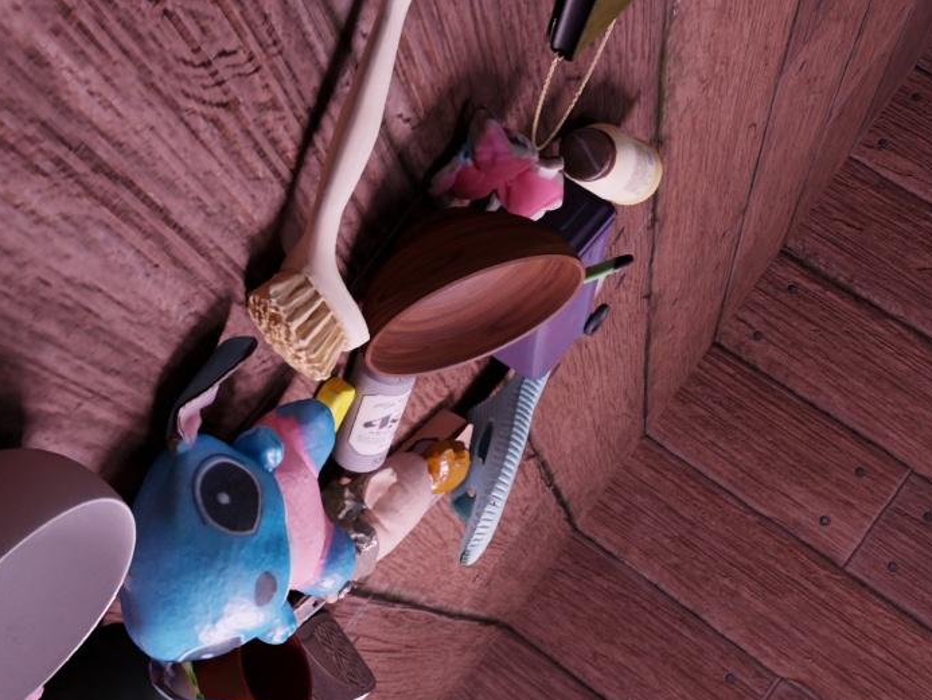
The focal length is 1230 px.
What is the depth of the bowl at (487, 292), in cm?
77.7
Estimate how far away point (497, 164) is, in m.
0.757
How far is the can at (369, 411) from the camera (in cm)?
86.9
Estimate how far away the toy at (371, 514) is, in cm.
94.4
